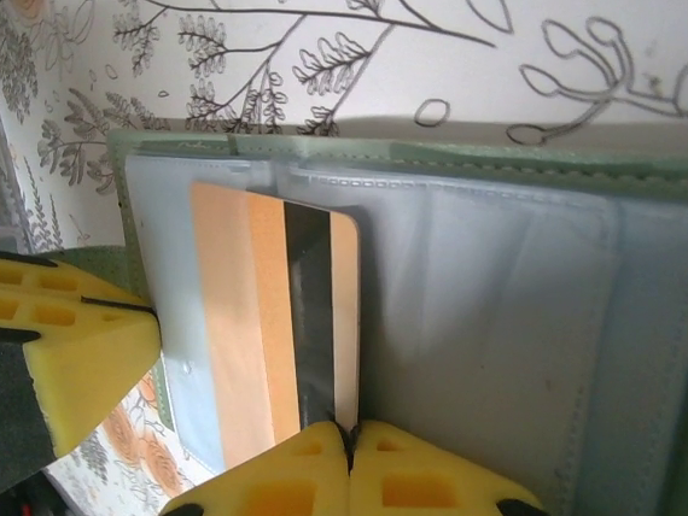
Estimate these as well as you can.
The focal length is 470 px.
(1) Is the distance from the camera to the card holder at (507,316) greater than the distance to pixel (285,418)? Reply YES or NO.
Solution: NO.
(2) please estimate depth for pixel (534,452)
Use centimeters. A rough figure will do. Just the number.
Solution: 7
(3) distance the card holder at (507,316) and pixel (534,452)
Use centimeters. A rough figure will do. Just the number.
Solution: 2
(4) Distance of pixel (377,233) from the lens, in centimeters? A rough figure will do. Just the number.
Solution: 8
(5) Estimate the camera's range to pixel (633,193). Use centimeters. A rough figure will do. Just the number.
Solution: 6
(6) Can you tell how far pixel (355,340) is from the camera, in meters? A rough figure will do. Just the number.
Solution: 0.08
